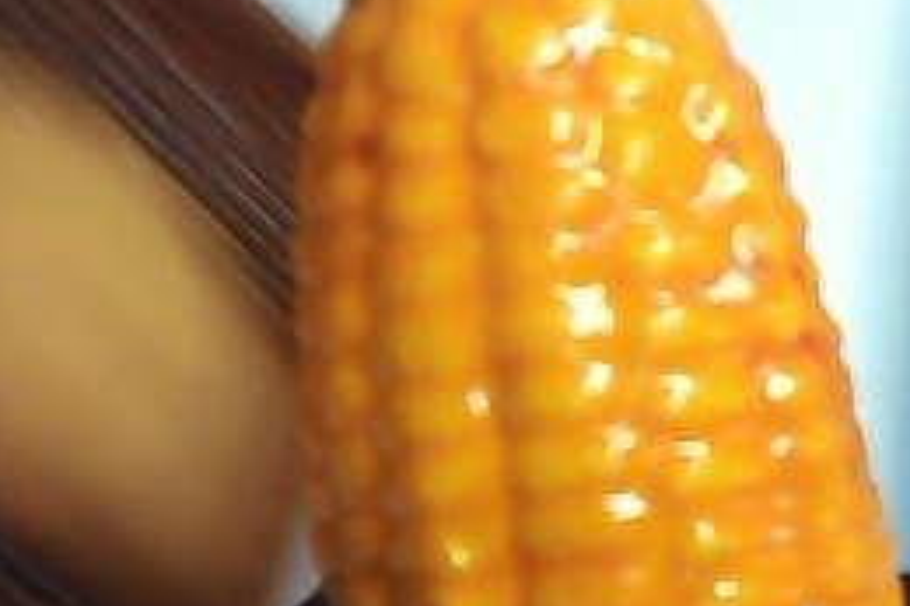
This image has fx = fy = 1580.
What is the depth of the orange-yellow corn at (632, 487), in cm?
11.6
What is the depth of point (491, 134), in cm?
10.9
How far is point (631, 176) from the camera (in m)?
0.110
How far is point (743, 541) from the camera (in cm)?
11.0
